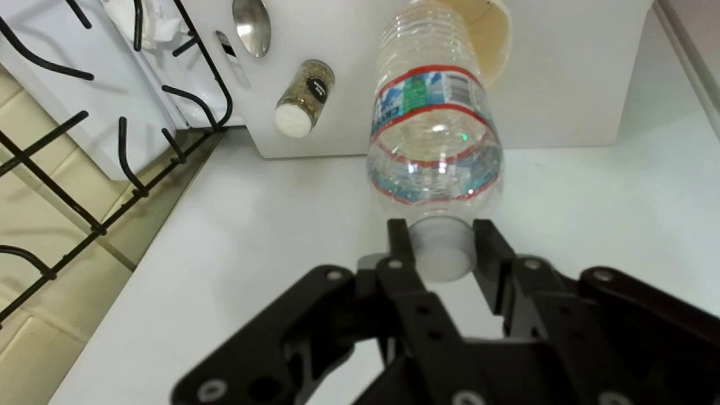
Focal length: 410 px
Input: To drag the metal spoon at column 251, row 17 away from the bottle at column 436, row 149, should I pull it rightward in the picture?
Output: no
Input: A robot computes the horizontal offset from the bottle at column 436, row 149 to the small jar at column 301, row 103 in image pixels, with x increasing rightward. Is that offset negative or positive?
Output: negative
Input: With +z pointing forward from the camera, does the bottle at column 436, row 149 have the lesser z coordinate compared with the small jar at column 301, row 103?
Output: yes
